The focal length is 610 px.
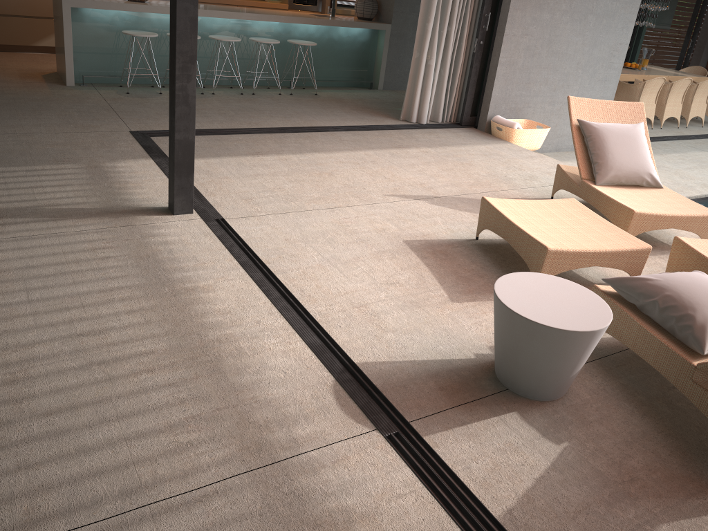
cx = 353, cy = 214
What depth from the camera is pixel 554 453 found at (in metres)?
2.23

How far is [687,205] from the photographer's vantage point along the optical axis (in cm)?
436

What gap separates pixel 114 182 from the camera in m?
4.14

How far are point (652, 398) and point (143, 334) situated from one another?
2182 mm

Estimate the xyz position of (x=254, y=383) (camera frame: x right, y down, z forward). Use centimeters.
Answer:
(-39, 65, 236)

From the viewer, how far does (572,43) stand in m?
7.25

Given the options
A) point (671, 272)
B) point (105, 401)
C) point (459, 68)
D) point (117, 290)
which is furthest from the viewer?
point (459, 68)

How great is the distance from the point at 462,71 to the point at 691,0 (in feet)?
32.1

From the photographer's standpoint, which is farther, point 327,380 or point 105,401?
point 327,380

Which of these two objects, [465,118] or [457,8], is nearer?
[457,8]

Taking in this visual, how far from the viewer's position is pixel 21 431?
2.00m

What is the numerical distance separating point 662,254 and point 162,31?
18.7 ft

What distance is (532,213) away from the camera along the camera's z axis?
12.5 ft

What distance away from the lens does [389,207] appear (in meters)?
4.38

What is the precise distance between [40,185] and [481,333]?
2.91 metres

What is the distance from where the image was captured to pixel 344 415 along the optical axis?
7.39 ft

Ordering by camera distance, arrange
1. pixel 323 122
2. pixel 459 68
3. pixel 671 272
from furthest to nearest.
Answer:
pixel 459 68 > pixel 323 122 > pixel 671 272

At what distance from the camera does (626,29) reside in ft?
25.1

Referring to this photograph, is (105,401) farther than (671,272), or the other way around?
(671,272)

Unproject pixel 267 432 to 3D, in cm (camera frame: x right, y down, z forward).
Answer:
(-30, 76, 212)

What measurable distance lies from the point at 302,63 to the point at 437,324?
5.32m

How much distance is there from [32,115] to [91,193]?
201 centimetres

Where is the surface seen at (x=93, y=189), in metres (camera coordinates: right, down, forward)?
(-1.70, -0.16, 3.99)
